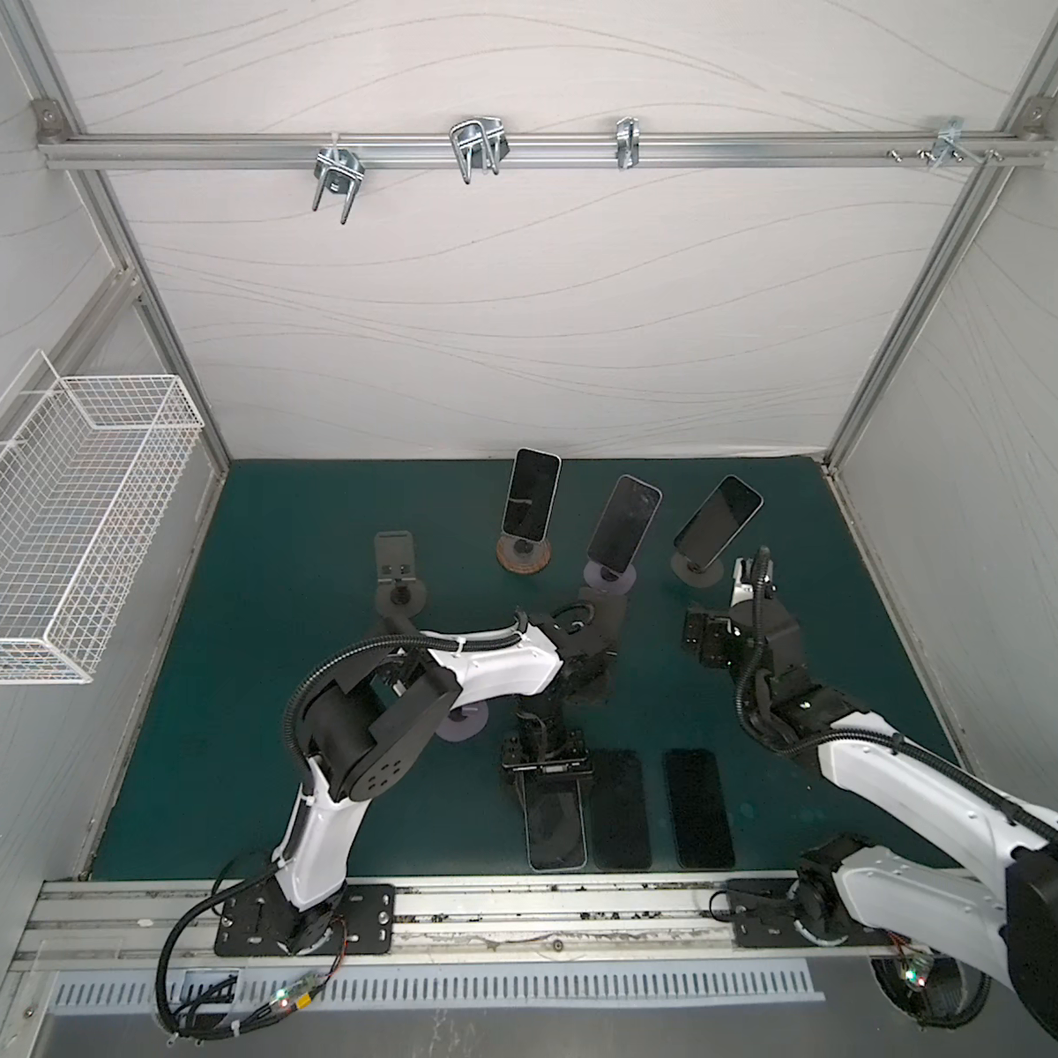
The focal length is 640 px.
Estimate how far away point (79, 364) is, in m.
0.81
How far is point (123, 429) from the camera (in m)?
0.83
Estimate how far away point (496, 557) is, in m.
1.09
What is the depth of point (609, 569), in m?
1.02
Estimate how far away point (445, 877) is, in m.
0.79
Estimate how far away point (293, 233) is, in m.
0.93
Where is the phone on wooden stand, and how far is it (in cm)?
(540, 469), 100.8 cm
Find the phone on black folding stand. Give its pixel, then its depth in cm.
(702, 829), 81.6 cm
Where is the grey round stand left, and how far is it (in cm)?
(399, 596), 105.8 cm
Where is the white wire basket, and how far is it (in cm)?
(20, 555), 70.1 cm
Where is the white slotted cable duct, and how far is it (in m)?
(666, 984), 0.714 m
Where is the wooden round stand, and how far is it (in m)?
(521, 558), 1.101 m
